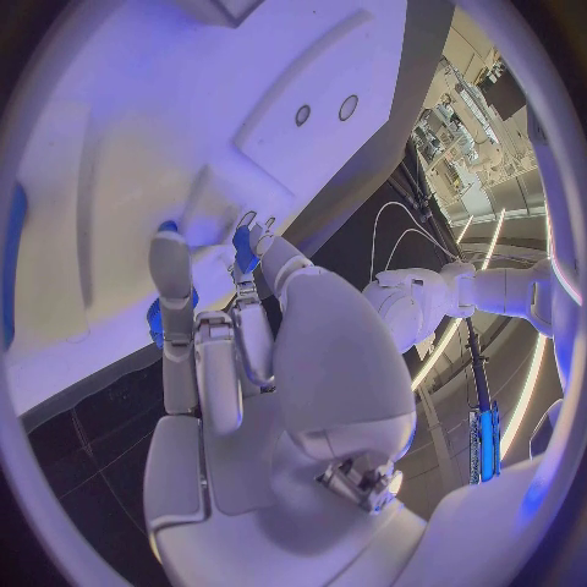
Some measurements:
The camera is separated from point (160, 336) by 0.166 metres.
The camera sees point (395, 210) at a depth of 0.576 metres.
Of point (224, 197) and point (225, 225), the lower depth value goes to point (224, 197).
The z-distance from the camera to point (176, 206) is 0.084 metres.
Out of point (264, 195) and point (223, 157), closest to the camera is point (223, 157).
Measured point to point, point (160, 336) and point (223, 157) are 0.181 metres apart.
